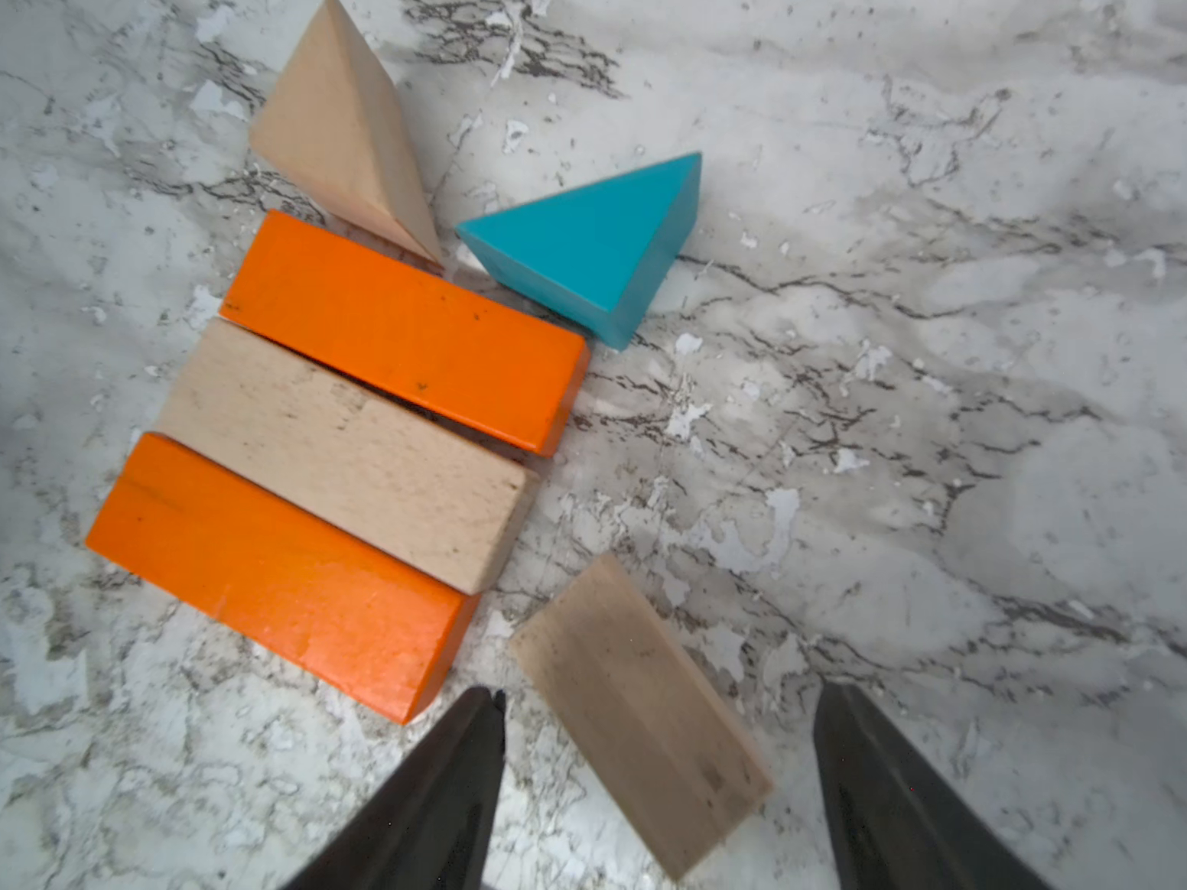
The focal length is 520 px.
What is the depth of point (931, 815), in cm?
6.1
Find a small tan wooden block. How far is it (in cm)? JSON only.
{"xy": [671, 751], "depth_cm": 10.8}
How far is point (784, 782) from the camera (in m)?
0.120
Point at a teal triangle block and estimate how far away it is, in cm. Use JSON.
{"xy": [584, 248], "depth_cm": 10.9}
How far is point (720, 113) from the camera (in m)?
0.144
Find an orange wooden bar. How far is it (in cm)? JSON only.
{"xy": [441, 346], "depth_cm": 12.1}
